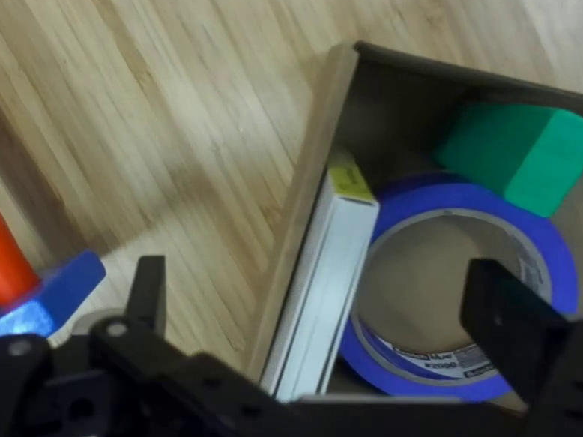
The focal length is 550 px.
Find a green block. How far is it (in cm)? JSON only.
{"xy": [520, 147], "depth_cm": 16.1}
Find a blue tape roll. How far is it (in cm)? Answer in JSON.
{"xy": [423, 196], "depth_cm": 22.5}
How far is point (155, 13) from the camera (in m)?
0.250
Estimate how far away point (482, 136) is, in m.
0.194
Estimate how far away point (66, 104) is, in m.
0.266
